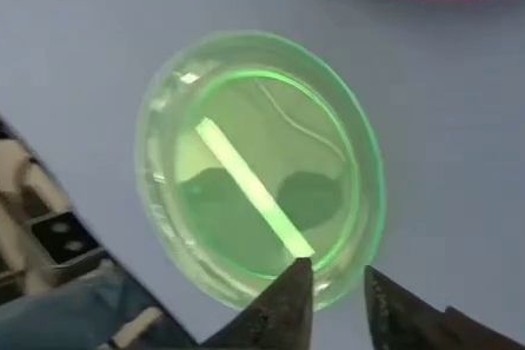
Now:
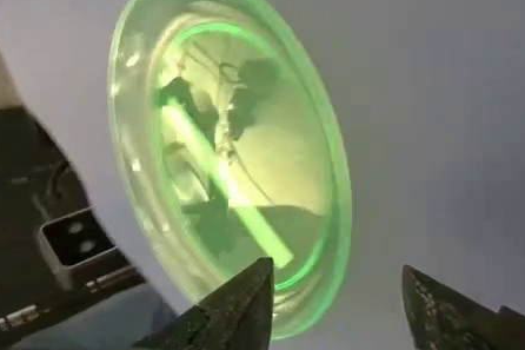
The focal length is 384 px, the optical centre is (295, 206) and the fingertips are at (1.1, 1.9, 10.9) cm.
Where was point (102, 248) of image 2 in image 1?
[89, 247]
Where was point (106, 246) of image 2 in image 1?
[92, 246]
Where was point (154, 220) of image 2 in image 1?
[176, 230]
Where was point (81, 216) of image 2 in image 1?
[64, 215]
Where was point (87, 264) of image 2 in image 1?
[79, 262]
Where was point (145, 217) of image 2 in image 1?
[165, 225]
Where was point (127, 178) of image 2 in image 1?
[145, 187]
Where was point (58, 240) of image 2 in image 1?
[46, 239]
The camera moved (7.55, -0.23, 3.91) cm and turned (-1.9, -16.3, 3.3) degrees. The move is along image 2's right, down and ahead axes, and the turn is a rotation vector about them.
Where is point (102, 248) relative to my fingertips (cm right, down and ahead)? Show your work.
Match in image 1: (89, 247)
Lens distortion: small
Corrected for the turn = (89, 247) rotated by (1.9, 16.3, -3.3) degrees = (216, 238)
Shift in x = 216 - 102 = 114 px
Pixels from centre = 216 - 295 = -79 px
Depth = (focal length · move right - pixels from centre · move ahead) / shift = (384 · 7.55 - (-79) · 3.91) / 114 = (2899.2 - (-308.89)) / 114 = 3208.09 / 114 = 28.1 cm
Right of the camera = (x - centre x) · depth / focal length = (102 - 295) · 28.1 / 384 = -14.1 cm
Down from the camera = (y - centre y) · depth / focal length = (248 - 206) · 28.1 / 384 = 3.1 cm
Offset = (right, down, depth) - fingertips = (-14.1, 3.1, 28.1) - (1.1, 1.9, 10.9) = (-15.2, 1.2, 17.2) cm
Would closing now pinch that exact spot? no
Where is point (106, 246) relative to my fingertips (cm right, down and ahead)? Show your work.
Match in image 1: (92, 246)
Lens distortion: small
Corrected for the turn = (92, 246) rotated by (1.9, 16.3, -3.3) degrees = (219, 237)
Shift in x = 219 - 106 = 113 px
Pixels from centre = 219 - 295 = -76 px
Depth = (focal length · move right - pixels from centre · move ahead) / shift = (384 · 7.55 - (-76) · 3.91) / 113 = (2899.2 - (-297.16)) / 113 = 3196.36 / 113 = 28.3 cm
Right of the camera ≈ -14.1 cm
Down from the camera ≈ 3.0 cm
Offset = (right, down, depth) - fingertips = (-14.1, 3.0, 28.3) - (1.1, 1.9, 10.9) = (-15.2, 1.1, 17.4) cm
Would closing now pinch that exact spot? no
